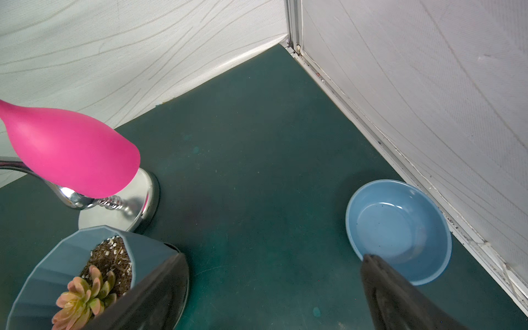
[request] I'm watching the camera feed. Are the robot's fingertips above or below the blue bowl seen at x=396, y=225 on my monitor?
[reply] Below.
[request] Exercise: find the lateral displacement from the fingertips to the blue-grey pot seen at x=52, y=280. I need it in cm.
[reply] 25.6 centimeters left.
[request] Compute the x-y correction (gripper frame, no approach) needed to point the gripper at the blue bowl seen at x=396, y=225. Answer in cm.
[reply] 18.5 centimeters right, 10.8 centimeters down.
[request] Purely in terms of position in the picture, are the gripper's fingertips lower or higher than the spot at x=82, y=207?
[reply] Lower.
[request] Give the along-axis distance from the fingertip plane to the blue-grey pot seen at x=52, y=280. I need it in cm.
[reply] 7.2 centimeters.
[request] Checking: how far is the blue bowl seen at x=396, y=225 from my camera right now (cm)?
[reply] 26.9 centimeters.
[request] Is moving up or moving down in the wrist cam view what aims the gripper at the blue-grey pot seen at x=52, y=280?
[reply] Down.
